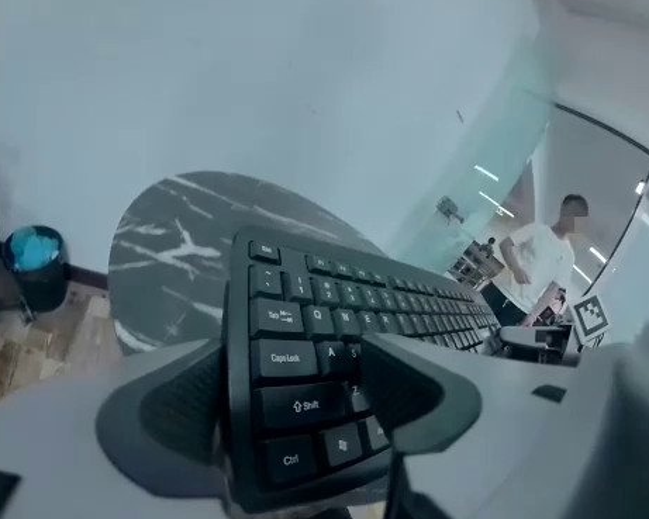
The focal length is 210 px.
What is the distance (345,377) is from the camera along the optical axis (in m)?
0.111

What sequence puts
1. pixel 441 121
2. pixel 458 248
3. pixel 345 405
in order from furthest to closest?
pixel 458 248
pixel 441 121
pixel 345 405

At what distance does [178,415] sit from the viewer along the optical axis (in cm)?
6.3

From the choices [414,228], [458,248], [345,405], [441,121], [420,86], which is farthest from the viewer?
[458,248]

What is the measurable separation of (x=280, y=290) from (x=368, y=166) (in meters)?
0.824

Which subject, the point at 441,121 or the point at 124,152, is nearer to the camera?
the point at 124,152

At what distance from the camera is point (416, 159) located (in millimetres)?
881

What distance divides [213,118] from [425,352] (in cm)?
68.7

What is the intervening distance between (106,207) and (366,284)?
82.6 centimetres

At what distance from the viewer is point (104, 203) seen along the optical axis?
462 mm

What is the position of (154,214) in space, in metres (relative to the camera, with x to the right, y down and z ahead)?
(-0.261, -0.065, 0.262)

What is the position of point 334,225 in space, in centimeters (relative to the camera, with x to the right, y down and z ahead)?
(3.4, -11.4, 71.6)

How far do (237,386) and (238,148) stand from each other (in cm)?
66.2

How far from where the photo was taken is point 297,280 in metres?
0.118

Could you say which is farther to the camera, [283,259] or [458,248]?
[458,248]

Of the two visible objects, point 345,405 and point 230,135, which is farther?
point 230,135

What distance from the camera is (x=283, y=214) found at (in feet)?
1.792

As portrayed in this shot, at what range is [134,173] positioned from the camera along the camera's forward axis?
18.14 inches

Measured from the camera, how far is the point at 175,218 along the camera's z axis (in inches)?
11.30

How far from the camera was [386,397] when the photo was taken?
0.097 m

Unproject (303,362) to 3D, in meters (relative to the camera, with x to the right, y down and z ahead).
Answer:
(-0.010, 0.052, 0.103)

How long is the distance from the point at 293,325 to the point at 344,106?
2.459 feet

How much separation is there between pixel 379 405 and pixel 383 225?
1.029 metres
